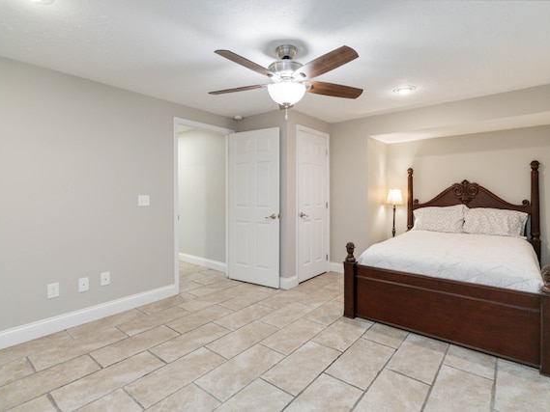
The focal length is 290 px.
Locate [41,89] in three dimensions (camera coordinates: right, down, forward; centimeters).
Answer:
(-204, -102, 264)

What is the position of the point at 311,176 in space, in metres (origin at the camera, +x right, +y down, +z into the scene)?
(0.53, -0.43, 4.24)

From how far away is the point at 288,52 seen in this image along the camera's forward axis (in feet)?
7.22

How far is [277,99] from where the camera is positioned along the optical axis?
217 cm

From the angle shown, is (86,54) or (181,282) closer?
(86,54)

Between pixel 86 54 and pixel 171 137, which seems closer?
pixel 86 54

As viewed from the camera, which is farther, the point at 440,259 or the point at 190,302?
the point at 190,302

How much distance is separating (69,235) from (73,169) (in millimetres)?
630

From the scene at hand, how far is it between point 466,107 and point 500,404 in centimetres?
301

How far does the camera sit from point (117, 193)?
10.3 ft

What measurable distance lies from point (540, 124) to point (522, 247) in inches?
68.6

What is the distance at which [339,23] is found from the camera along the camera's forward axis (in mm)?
1892

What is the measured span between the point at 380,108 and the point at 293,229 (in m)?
1.93

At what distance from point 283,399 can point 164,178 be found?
269 centimetres

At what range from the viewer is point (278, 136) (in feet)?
12.4

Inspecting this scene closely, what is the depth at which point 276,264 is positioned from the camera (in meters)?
3.85

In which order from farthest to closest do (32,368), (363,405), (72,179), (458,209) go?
1. (458,209)
2. (72,179)
3. (32,368)
4. (363,405)

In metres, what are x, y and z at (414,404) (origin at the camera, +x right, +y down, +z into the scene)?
(0.82, 1.18, 1.72)

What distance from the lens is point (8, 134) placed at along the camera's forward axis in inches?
97.9

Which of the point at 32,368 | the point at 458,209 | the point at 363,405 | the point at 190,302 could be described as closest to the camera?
the point at 363,405

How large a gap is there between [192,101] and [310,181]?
6.13 ft

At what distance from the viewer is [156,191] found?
3.48 m

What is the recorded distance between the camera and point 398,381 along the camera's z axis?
1.94 meters
